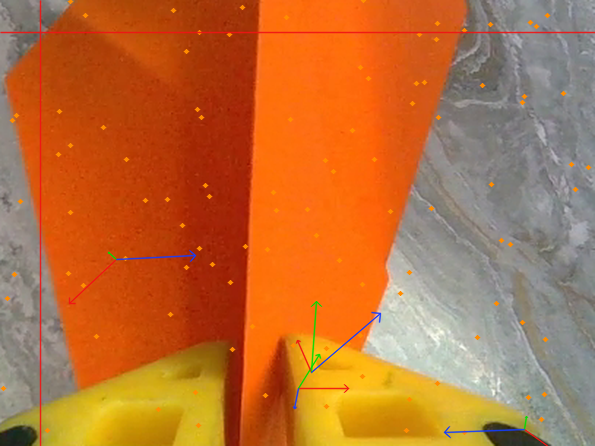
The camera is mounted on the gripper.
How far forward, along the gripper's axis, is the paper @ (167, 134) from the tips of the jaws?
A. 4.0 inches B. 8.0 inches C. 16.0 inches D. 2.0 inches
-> D
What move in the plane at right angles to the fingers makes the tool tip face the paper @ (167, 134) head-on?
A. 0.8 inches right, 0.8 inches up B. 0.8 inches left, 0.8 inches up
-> B
